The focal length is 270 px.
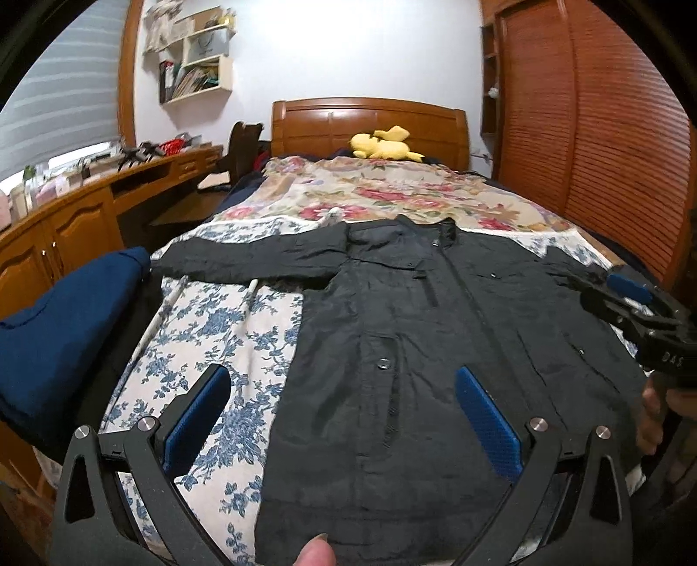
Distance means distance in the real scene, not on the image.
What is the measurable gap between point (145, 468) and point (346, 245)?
0.47 meters

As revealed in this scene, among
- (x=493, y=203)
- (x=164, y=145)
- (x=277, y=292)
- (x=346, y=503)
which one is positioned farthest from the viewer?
(x=164, y=145)

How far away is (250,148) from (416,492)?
1463 millimetres

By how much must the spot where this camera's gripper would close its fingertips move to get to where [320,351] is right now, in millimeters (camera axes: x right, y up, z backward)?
(-23, -29, -156)

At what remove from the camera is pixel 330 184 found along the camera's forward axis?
1.10 metres

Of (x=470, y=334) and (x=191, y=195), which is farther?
(x=191, y=195)

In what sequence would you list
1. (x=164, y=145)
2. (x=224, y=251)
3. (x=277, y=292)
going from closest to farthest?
(x=277, y=292) < (x=224, y=251) < (x=164, y=145)

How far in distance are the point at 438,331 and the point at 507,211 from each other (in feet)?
2.60

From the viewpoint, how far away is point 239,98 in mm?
1429

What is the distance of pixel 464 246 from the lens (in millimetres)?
542

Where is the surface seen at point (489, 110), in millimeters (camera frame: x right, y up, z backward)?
(1055, 1301, -1362)

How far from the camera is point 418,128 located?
1.52 metres

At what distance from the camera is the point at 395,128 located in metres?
1.45

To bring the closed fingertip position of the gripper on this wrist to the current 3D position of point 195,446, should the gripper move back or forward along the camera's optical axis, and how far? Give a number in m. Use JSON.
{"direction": "back", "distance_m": 0.059}

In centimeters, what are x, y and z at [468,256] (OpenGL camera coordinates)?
(26.2, 7.4, -50.3)

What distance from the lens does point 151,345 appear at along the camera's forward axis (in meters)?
0.29

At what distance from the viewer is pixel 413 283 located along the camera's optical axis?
0.41 meters

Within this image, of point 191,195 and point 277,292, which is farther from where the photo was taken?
point 191,195

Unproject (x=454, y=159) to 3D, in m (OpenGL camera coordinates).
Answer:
(0.800, 0.943, -1.609)

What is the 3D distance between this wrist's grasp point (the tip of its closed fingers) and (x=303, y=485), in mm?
103

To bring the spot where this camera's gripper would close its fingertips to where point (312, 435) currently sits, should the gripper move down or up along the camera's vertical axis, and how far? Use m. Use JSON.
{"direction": "down", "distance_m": 0.077}

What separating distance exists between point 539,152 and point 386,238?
117.3 centimetres

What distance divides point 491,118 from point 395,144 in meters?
0.80

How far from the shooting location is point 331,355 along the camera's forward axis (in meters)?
0.28

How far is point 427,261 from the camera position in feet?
1.51

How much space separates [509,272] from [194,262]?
607 millimetres

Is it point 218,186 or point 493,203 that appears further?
point 218,186
